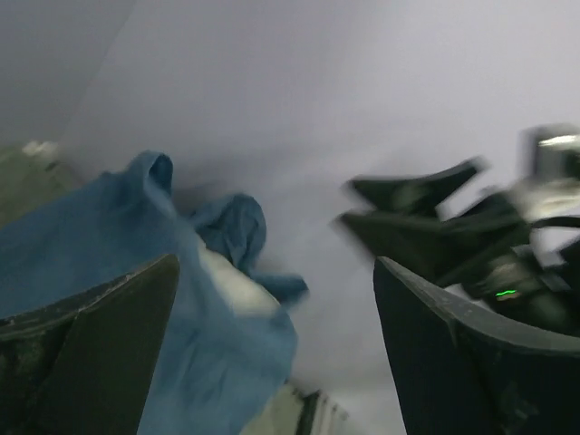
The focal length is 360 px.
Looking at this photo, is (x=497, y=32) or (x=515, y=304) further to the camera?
(x=497, y=32)

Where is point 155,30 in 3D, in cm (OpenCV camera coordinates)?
(-19.5, -27.7, 51.4)

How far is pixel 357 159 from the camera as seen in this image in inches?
20.50

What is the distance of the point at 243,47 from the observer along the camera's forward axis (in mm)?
494

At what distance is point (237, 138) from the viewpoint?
0.553 meters

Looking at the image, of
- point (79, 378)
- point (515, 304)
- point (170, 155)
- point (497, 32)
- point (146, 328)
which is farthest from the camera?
point (170, 155)

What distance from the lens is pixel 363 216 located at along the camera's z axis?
246mm

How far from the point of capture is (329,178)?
0.543 meters

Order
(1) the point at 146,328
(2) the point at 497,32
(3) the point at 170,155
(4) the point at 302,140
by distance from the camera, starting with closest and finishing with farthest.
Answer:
(1) the point at 146,328, (2) the point at 497,32, (4) the point at 302,140, (3) the point at 170,155

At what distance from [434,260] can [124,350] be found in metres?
0.198

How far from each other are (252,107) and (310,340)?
445mm

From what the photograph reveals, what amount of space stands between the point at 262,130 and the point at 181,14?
194 millimetres

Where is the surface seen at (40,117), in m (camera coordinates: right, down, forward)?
(-0.413, -0.170, 0.582)

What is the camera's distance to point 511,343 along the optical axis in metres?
0.066

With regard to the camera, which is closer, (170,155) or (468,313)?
(468,313)

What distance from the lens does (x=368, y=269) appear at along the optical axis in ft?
1.947

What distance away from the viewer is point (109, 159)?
62.9 cm

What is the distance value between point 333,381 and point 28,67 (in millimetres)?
743

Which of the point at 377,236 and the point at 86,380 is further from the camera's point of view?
the point at 377,236

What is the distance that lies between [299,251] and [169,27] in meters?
0.397

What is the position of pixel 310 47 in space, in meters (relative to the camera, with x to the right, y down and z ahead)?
(0.029, -0.231, 0.473)

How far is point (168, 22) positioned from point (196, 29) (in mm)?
44

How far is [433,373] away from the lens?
0.093 m
